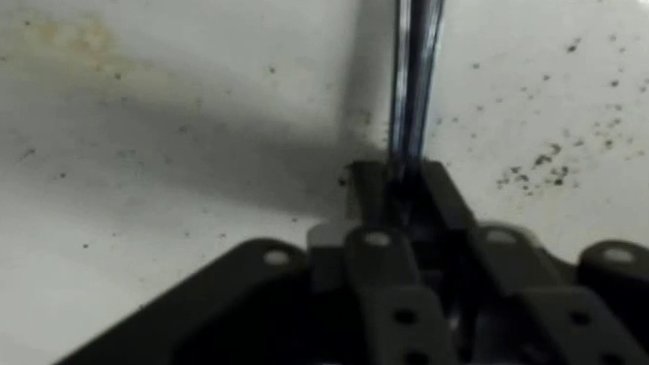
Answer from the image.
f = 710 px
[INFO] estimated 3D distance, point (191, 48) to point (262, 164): 3.4 centimetres
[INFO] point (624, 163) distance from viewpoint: 17.0 centimetres
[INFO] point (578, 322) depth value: 10.1 centimetres
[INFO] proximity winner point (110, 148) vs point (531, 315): point (531, 315)
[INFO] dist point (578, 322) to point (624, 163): 8.1 centimetres
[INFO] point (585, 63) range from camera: 15.6 centimetres
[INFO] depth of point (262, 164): 17.4 centimetres
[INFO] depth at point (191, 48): 15.7 centimetres
